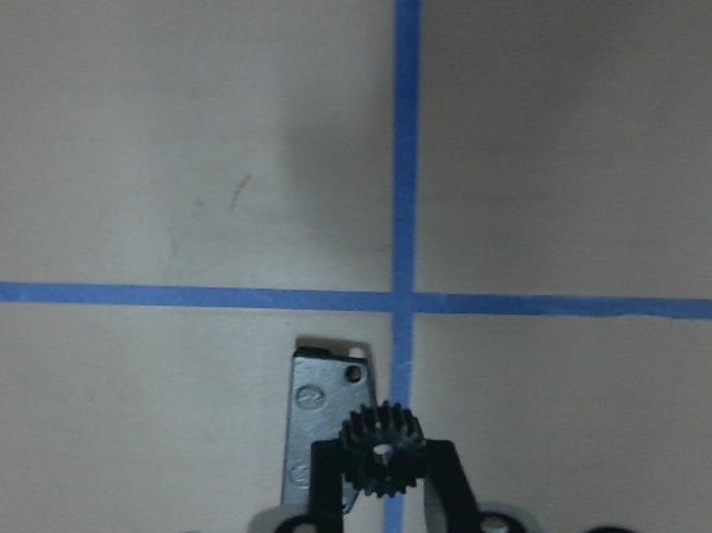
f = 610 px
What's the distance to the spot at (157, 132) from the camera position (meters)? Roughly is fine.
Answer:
0.25
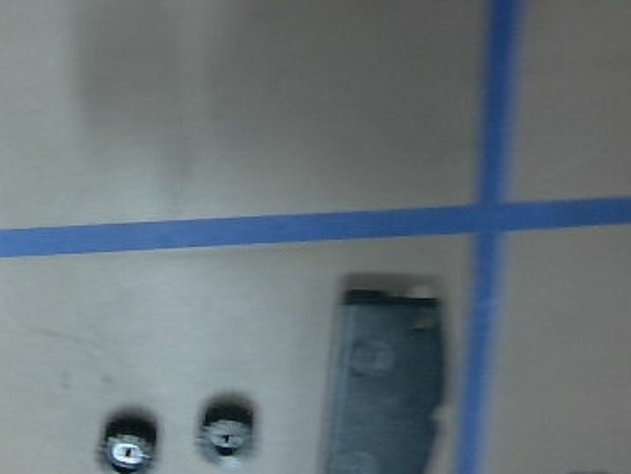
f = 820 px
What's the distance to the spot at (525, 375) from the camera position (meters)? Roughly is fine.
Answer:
0.31
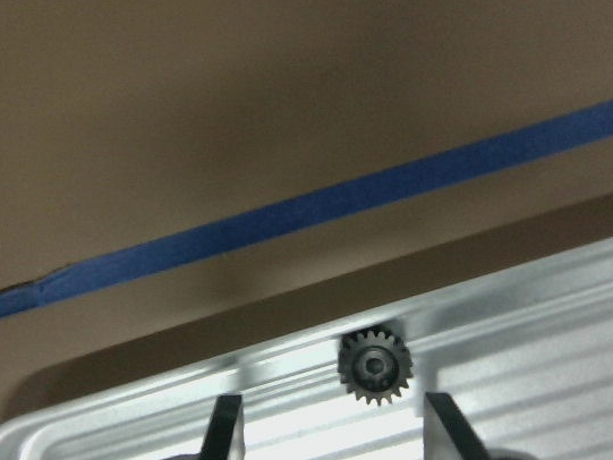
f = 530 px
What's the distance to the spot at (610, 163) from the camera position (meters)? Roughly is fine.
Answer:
0.16
